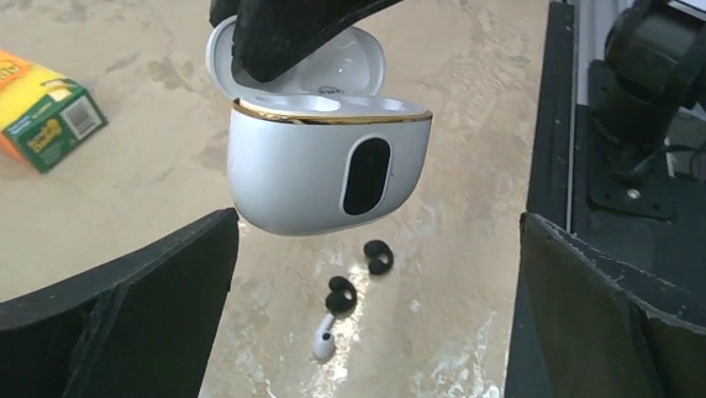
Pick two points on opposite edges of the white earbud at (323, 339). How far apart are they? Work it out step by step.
Actual span ≈ 2.6 cm
Edge pixels: (323, 319), (323, 359)
Apparent span = 359 − 319 = 40 px
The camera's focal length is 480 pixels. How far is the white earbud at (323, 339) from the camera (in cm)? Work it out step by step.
Depth = focal length × actual span / apparent span = 480 × 2.6 / 40 = 31.2 cm
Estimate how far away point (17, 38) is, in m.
0.538
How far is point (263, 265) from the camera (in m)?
0.370
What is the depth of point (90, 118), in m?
0.438
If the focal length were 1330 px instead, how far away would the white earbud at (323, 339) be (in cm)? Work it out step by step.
Depth = focal length × actual span / apparent span = 1330 × 2.6 / 40 = 86.5 cm
